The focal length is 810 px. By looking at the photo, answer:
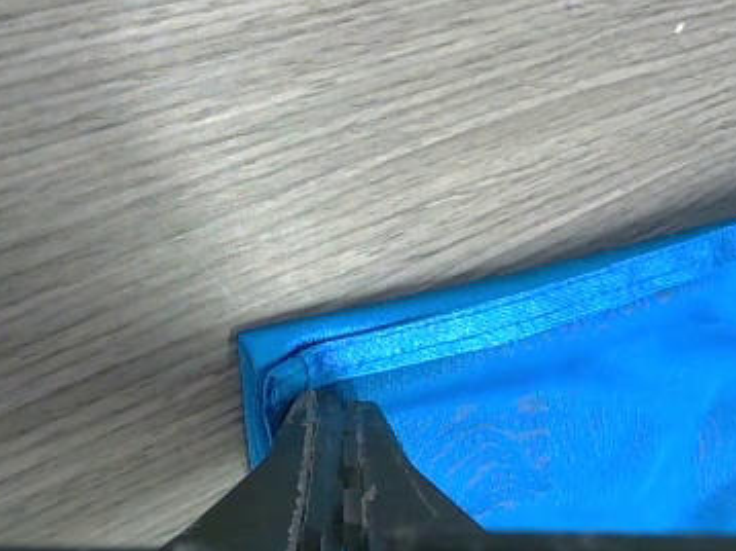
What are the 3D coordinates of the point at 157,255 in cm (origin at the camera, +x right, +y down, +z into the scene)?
(-3.4, -0.3, 13.1)

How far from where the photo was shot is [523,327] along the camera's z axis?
17.0 cm

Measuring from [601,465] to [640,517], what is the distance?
0.025 metres

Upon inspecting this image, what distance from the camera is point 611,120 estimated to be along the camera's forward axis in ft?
0.585

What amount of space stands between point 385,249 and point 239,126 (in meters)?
0.038

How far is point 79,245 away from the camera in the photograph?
0.407ft

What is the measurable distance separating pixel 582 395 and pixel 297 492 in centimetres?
11.1

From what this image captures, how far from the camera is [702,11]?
0.610 ft

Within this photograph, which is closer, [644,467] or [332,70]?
[332,70]

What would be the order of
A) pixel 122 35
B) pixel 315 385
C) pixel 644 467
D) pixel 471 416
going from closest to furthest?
1. pixel 122 35
2. pixel 315 385
3. pixel 471 416
4. pixel 644 467

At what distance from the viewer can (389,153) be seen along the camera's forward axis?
150 millimetres

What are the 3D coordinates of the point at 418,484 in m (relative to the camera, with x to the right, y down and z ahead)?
(0.006, 0.026, 0.098)

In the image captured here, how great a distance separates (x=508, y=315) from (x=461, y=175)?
3.1cm

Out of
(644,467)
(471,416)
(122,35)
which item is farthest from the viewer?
(644,467)

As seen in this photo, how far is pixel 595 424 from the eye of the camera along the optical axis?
7.61 inches

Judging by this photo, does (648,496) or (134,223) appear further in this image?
(648,496)

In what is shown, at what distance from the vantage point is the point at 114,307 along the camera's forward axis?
12.9 cm

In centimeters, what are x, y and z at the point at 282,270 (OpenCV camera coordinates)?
(-1.5, -0.1, 14.4)

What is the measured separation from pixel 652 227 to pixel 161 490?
0.417 feet

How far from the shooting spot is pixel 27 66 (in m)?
0.115

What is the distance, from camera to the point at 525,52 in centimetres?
16.2

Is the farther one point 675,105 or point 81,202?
point 675,105

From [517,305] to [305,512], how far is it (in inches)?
3.51
